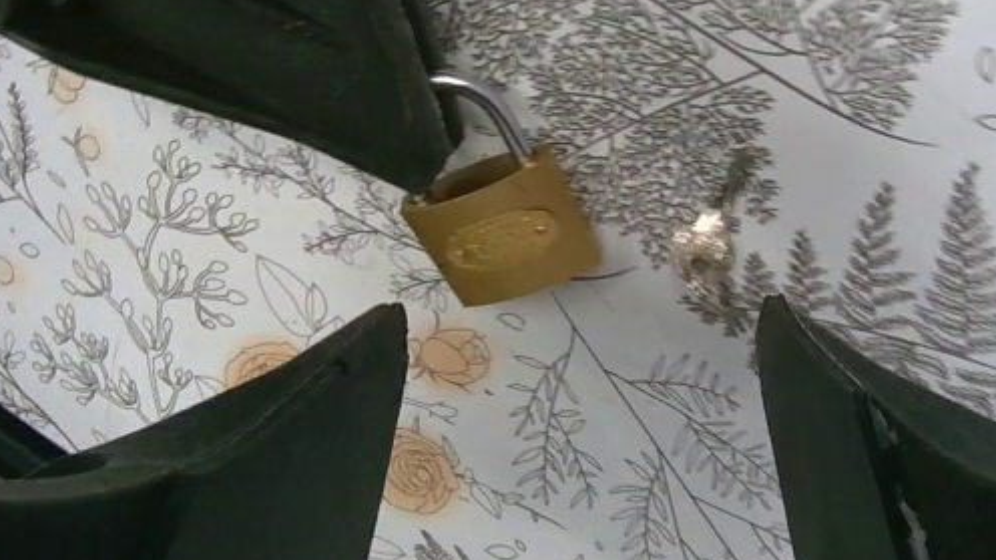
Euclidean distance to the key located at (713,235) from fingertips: 4.8 centimeters
